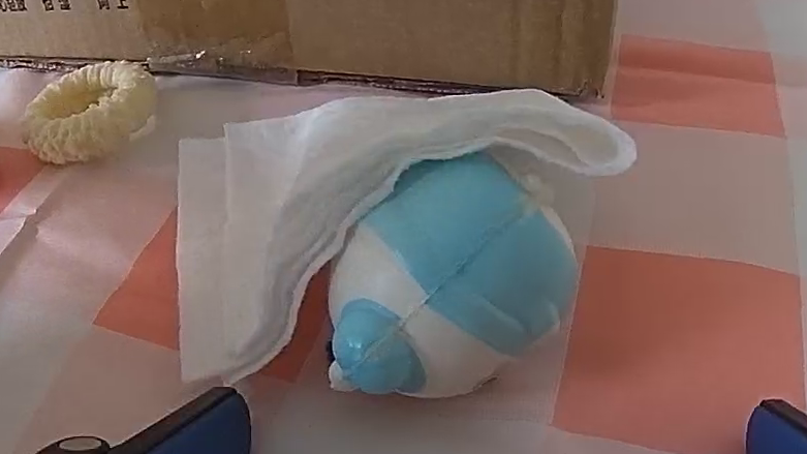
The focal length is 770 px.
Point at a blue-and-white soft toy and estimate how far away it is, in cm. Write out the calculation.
Pixel: (455, 277)
Edges: (333, 274), (577, 274)
Span in the image = 577 - 333 = 244 px
Real span ≈ 4.4 cm
Depth = focal length · real span / span in the image = 770 · 4.4 / 244 = 13.9 cm
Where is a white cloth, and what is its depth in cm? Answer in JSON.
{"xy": [259, 179], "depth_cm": 19.9}
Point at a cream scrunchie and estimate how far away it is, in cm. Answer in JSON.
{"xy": [88, 114], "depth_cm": 20.5}
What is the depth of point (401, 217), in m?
0.13
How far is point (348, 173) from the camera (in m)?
0.14
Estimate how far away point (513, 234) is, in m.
0.13
